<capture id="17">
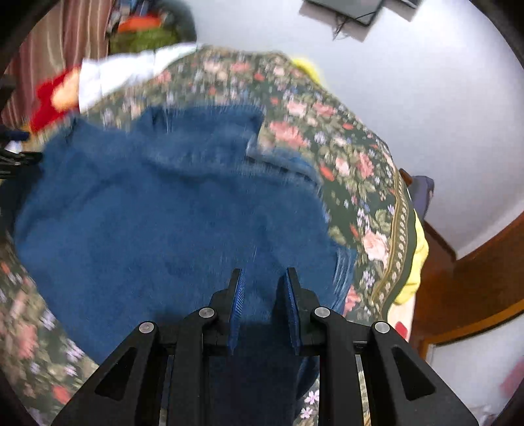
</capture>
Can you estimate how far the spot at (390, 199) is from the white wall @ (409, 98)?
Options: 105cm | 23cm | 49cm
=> 105cm
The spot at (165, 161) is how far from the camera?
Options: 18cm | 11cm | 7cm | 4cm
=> 18cm
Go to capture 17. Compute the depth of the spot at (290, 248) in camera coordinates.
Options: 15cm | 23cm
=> 15cm
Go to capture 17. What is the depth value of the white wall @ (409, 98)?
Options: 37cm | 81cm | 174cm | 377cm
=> 81cm
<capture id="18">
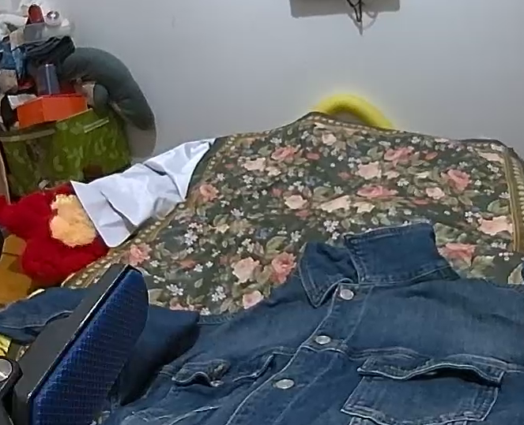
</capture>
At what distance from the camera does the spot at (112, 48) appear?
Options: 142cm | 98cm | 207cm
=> 207cm
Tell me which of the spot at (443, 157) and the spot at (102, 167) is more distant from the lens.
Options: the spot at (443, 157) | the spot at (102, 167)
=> the spot at (102, 167)
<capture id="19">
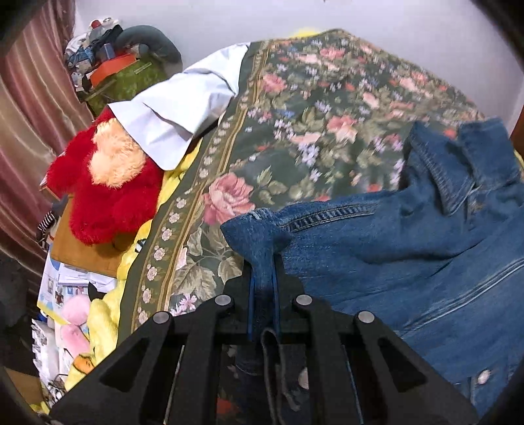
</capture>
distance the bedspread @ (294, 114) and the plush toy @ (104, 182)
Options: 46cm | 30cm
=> 30cm
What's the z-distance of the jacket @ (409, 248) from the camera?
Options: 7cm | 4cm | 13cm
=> 13cm
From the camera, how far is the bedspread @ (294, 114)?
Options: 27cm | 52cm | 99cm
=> 27cm
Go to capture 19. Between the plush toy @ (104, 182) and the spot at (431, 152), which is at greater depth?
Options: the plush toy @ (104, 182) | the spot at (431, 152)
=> the plush toy @ (104, 182)
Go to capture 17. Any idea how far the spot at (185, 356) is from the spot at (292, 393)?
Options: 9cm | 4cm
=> 9cm
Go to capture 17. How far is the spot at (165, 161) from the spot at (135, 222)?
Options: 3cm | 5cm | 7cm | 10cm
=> 7cm
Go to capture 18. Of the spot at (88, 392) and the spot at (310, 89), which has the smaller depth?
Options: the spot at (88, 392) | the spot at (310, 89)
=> the spot at (88, 392)
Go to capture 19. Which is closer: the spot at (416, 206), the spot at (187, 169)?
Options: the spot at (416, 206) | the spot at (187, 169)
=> the spot at (416, 206)
